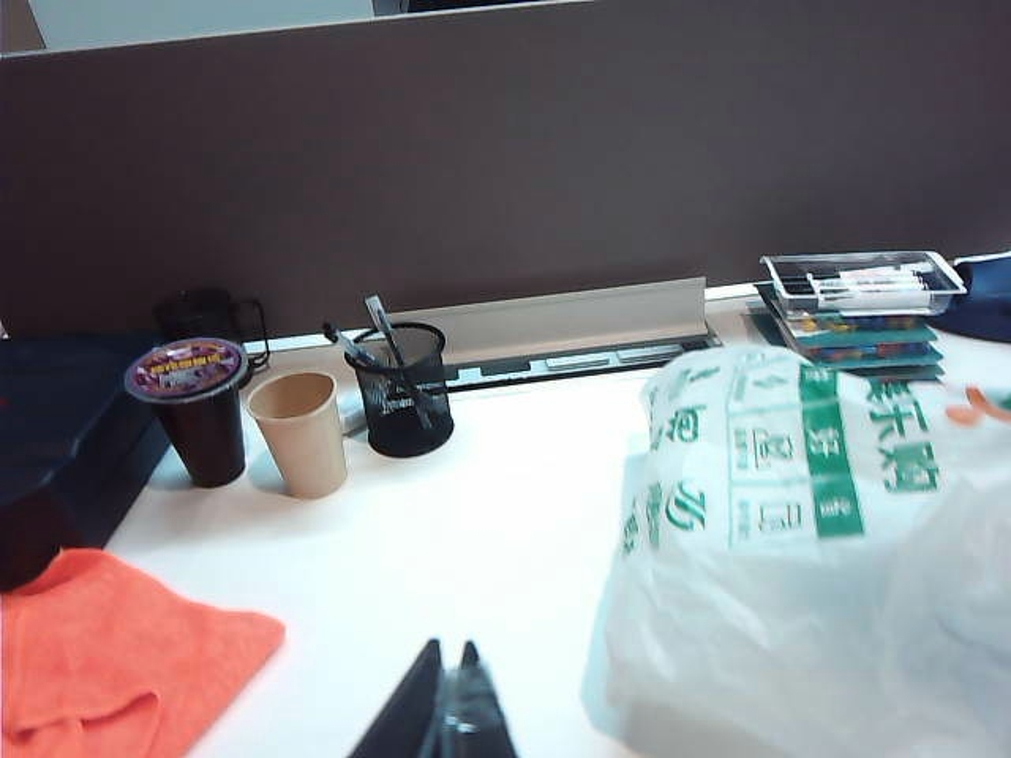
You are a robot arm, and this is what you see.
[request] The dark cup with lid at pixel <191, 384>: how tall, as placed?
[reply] 0.119 metres
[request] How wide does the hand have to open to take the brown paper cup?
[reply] 0.061 metres
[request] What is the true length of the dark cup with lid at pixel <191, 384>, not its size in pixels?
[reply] 0.114 metres
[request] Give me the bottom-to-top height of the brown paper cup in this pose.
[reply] 0.092 metres
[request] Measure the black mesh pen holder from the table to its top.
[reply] 0.093 metres
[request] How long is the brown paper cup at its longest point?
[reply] 0.107 metres
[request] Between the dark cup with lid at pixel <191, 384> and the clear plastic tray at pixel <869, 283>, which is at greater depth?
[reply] the clear plastic tray
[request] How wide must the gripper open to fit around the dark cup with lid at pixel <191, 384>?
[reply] 0.077 metres
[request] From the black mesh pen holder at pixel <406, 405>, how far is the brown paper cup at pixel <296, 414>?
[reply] 0.097 metres
